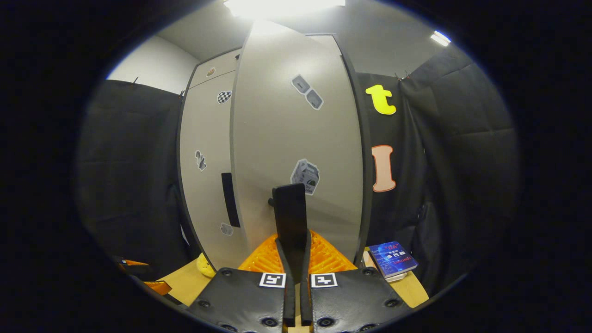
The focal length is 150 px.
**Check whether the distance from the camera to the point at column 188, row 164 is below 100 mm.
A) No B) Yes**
A

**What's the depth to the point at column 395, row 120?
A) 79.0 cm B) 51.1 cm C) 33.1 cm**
A

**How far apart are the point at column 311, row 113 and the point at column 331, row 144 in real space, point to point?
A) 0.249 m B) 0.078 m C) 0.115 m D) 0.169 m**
B

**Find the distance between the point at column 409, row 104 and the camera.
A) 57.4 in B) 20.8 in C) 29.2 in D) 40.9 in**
C

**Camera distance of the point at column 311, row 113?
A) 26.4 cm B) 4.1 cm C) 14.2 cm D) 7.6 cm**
A

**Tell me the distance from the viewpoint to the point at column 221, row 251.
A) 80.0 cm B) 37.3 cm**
B

